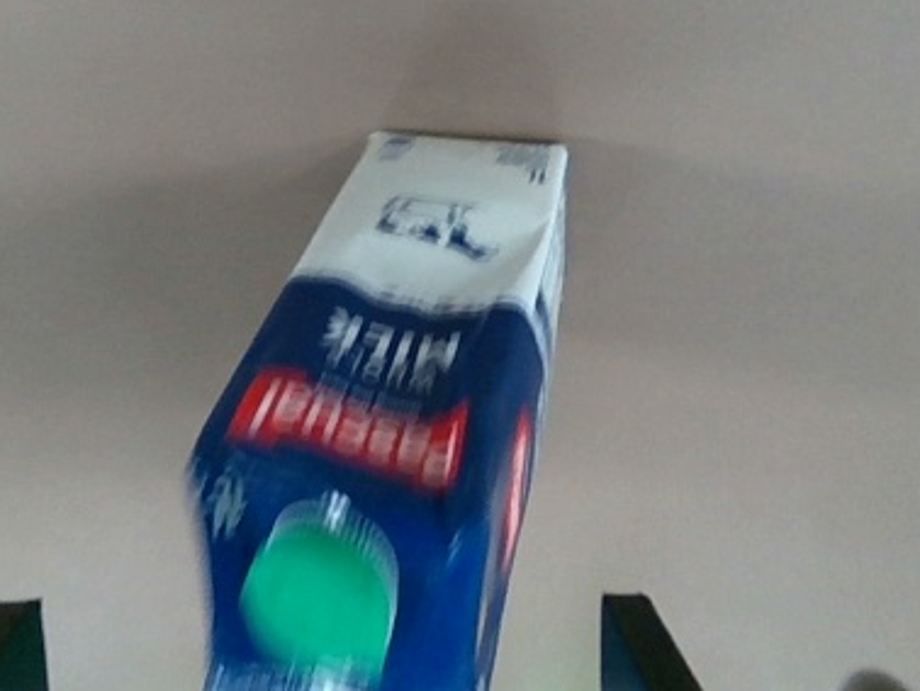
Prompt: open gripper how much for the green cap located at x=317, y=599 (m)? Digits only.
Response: 0.031

